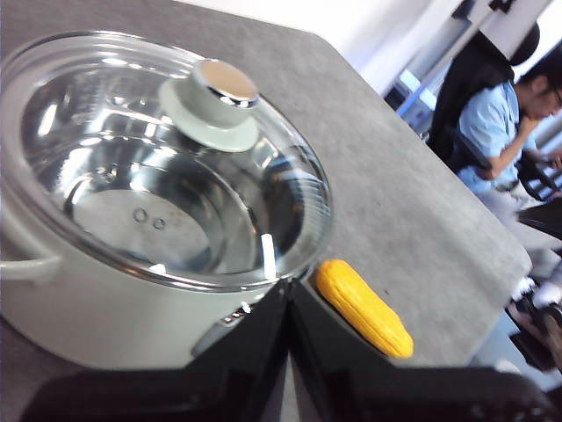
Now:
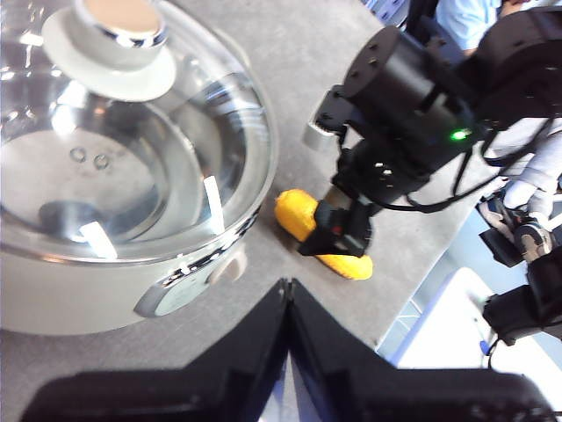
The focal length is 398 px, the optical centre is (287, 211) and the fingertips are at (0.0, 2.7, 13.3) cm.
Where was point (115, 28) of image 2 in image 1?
[221, 90]
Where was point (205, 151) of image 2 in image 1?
[260, 216]
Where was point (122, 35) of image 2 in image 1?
[226, 96]
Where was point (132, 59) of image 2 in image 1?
[228, 116]
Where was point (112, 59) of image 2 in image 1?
[212, 115]
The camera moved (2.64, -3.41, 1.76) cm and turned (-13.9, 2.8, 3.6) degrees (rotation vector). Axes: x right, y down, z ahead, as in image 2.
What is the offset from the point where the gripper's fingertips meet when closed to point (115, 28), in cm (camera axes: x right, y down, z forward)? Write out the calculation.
Match in image 1: (221, 90)
Lens distortion: small
Without the rotation = (221, 90) rotated by (13.9, -2.8, -3.6) degrees = (180, -22)
Disparity in x = 180 − 115 = 65 px
Pixels from centre = 180 − 287 = -107 px
Depth = (focal length × move right − pixels from centre × move ahead) ÷ disparity = (398 × 2.64 − (-107) × 1.76) ÷ 65 = (1050.72 − (-188.32)) ÷ 65 = 1239.04 ÷ 65 = 19.1 cm
Right of the camera = (x − centre x) × depth ÷ focal length = (115 − 287) × 19.1 ÷ 398 = -8.3 cm
Down from the camera = (y − centre y) × depth ÷ focal length = (28 − 211) × 19.1 ÷ 398 = -8.8 cm
Offset = (right, down, depth) − fingertips = (-8.3, -8.8, 19.1) − (0.0, 2.7, 13.3) = (-8.3, -11.5, 5.8) cm
Between the fingers? no
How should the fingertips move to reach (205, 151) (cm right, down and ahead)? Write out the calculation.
Match in image 1: (260, 216)
Lens distortion: small
Without the rotation = (260, 216) rotated by (13.9, -2.8, -3.6) degrees = (237, 120)
Disparity in x = 237 − 205 = 32 px
Pixels from centre = 237 − 287 = -50 px
Depth = (focal length × move right − pixels from centre × move ahead) ÷ disparity = (398 × 2.64 − (-50) × 1.76) ÷ 32 = (1050.72 − (-88)) ÷ 32 = 1138.72 ÷ 32 = 35.6 cm
Right of the camera = (x − centre x) × depth ÷ focal length = (205 − 287) × 35.6 ÷ 398 = -7.3 cm
Down from the camera = (y − centre y) × depth ÷ focal length = (151 − 211) × 35.6 ÷ 398 = -5.4 cm
Offset = (right, down, depth) − fingertips = (-7.3, -5.4, 35.6) − (0.0, 2.7, 13.3) = (-7.3, -8.1, 22.3) cm
Between the fingers? no
